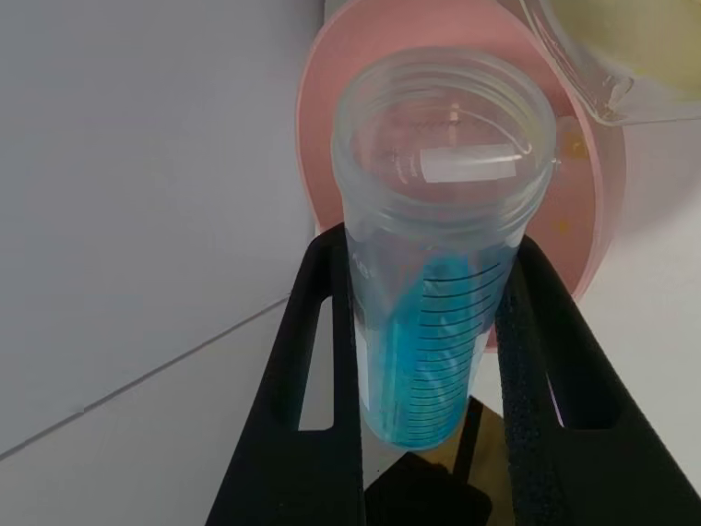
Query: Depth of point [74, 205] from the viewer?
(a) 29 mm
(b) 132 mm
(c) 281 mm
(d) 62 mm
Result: c
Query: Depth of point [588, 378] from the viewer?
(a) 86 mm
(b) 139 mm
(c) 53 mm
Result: a
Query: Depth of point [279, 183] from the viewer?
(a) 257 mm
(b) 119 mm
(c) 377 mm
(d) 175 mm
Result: c
